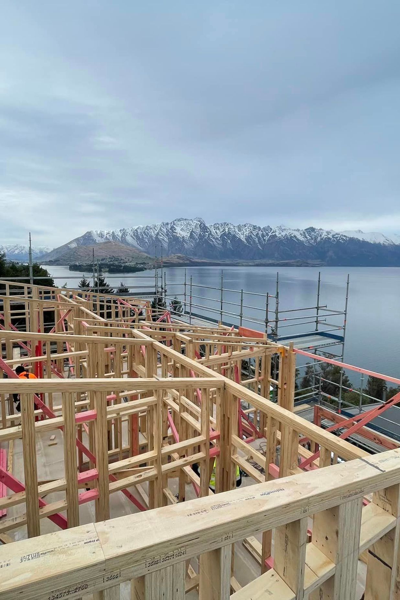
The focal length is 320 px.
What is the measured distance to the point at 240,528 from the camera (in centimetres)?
90

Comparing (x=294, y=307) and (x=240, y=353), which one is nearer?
(x=240, y=353)

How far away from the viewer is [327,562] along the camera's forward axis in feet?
3.46

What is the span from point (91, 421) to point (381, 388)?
63.1ft

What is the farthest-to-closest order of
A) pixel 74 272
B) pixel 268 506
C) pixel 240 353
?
pixel 74 272 > pixel 240 353 > pixel 268 506

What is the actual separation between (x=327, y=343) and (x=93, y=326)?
7298 millimetres

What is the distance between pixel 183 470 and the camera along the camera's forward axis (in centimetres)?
334

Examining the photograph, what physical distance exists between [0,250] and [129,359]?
19.4 m

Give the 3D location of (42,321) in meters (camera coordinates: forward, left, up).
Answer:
(6.63, 3.25, -0.45)

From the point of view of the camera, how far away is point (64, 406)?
201cm

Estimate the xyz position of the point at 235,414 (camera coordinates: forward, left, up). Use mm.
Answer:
(2588, -285, -922)

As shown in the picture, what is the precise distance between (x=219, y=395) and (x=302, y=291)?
3253 cm

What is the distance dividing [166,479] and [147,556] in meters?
2.75

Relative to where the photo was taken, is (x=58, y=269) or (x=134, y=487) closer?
(x=134, y=487)

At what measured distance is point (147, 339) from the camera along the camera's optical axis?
3883 millimetres

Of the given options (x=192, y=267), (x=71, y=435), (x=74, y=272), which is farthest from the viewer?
(x=192, y=267)

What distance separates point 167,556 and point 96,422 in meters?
1.53

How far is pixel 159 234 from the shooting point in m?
78.4

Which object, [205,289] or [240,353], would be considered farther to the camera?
[205,289]

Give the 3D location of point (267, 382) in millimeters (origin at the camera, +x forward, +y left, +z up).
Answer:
(5859, -1234, -1510)

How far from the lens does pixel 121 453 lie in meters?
4.02

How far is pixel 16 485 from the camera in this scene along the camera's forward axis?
2.48 m

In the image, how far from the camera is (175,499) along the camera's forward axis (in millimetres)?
3807
